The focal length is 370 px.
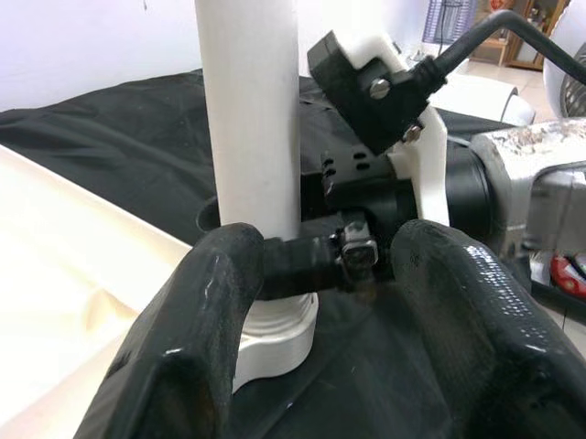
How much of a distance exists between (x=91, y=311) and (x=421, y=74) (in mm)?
186

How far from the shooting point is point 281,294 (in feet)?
0.52

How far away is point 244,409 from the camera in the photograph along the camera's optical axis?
178mm

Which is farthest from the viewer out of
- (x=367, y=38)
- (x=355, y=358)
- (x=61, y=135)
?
(x=61, y=135)

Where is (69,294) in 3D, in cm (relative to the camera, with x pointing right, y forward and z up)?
(-12.2, 19.9, -4.0)

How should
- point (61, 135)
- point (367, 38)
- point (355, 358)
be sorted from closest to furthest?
1. point (367, 38)
2. point (355, 358)
3. point (61, 135)

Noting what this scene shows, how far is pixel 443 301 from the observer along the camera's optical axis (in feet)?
0.24

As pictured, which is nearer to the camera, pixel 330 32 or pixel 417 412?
pixel 330 32

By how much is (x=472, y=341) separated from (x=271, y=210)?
0.11 metres

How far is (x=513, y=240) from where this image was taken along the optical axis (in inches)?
5.93

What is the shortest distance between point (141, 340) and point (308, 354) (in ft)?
0.51

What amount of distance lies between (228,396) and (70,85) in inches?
22.10

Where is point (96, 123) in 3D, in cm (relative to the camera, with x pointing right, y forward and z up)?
(-22.5, 41.8, 11.0)

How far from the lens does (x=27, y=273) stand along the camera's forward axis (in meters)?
0.21

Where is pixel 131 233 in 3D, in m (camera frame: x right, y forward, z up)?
(-0.103, 0.233, -0.009)

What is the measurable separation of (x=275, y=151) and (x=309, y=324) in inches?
3.46

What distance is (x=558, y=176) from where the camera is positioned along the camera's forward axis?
0.14 m

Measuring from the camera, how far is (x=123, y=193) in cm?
30.9

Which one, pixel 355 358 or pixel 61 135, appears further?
pixel 61 135

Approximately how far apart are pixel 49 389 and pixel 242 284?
0.13 meters

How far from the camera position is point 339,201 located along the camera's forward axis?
6.12 inches

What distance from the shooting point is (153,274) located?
20.6 centimetres
